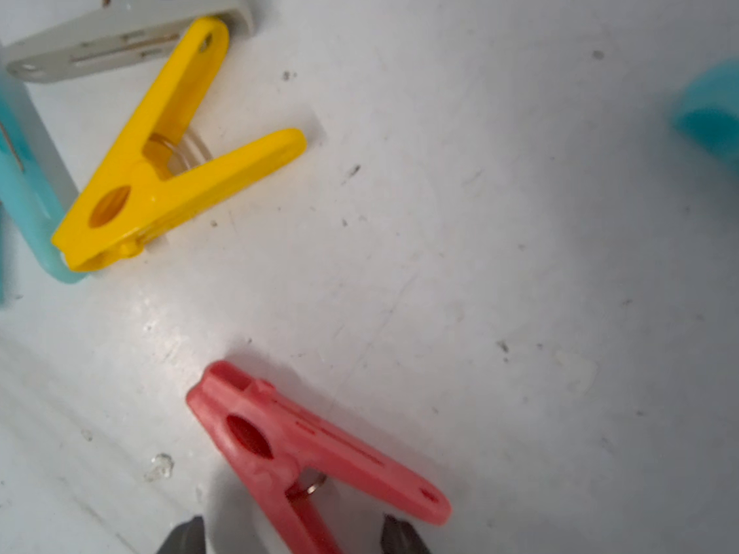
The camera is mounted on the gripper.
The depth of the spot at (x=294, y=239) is 4 in.
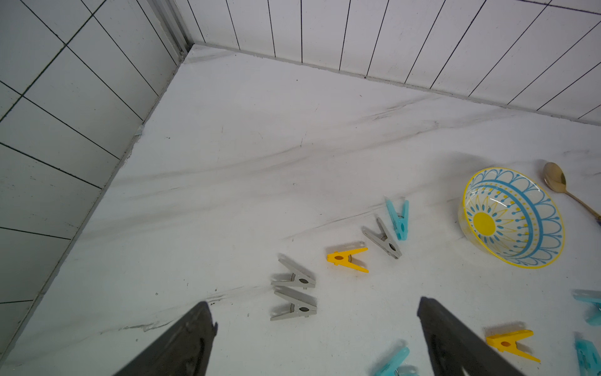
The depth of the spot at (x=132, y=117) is 15 in.
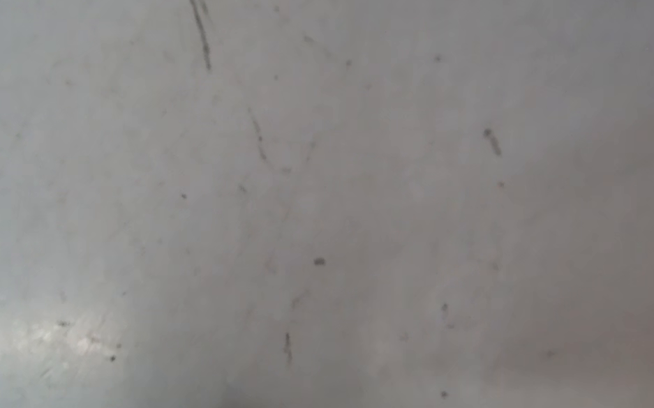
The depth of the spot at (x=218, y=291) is 3 in.
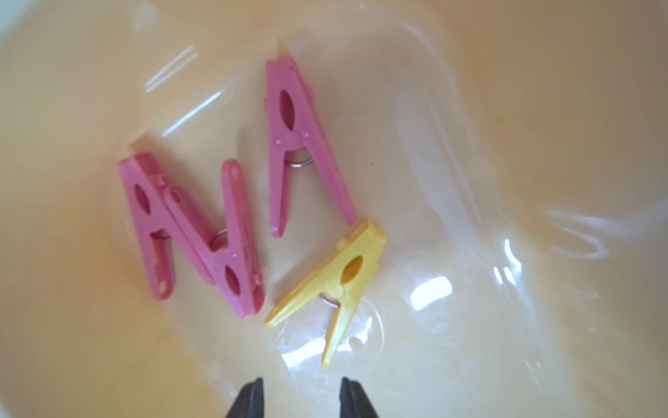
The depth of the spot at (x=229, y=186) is 4 in.
